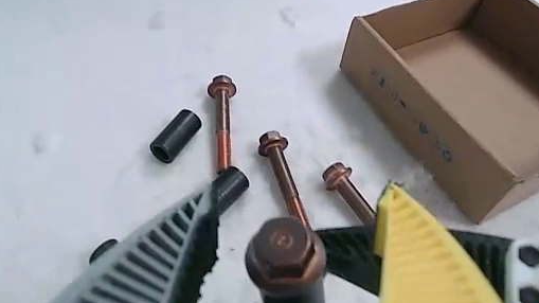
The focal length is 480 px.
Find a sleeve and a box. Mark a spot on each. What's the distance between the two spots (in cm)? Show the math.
Sleeve: at (174, 136), depth ≈ 30.5 cm
Box: at (419, 129), depth ≈ 31.2 cm
Gap across the image ≈ 15.9 cm
Depth gap = 31.2 − 30.5 = 0.7 cm
Straight-line distance = √(gap across the image² + depth gap²) = √(15.9² + 0.7²) = 15.9 cm
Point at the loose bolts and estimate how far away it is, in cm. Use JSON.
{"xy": [282, 172], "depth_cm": 29.8}
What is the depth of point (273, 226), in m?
0.13
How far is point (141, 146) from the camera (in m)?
0.32
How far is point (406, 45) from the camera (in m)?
0.40
